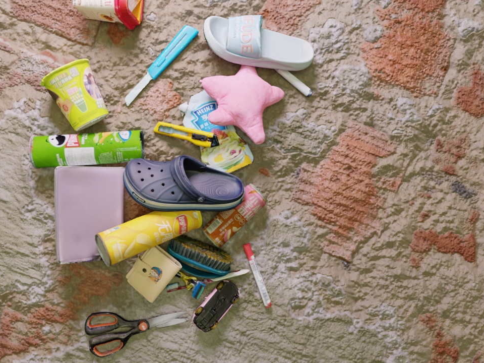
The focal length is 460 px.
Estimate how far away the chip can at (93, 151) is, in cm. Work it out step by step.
Edges: (30, 152), (143, 145)
True size parallel to the image plane ≈ 24.2 cm
Size in pixels = √((143 − 30)² + (152 − 145)²) = 113 px
Distance from the camera = focal length × true size / size in pixels = 460 × 24.2 / 113 = 98.5 cm
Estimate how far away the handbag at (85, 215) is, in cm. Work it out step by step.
Edges: (89, 166), (89, 261)
True size parallel to the image plane ≈ 19.9 cm
Size in pixels = 261 − 166 = 95 px
Distance from the camera = focal length × true size / size in pixels = 460 × 19.9 / 95 = 96.4 cm
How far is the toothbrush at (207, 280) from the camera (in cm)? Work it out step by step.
Edges: (167, 291), (249, 269)
True size parallel to the image plane ≈ 18.6 cm
Size in pixels = √((249 − 167)² + (291 − 269)²) = 85 px
Distance from the camera = focal length × true size / size in pixels = 460 × 18.6 / 85 = 100.7 cm
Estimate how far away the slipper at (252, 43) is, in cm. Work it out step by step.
Edges: (203, 33), (312, 48)
True size parallel to the image plane ≈ 23.1 cm
Size in pixels = √((312 − 203)² + (48 − 33)²) = 110 px
Distance from the camera = focal length × true size / size in pixels = 460 × 23.1 / 110 = 96.6 cm
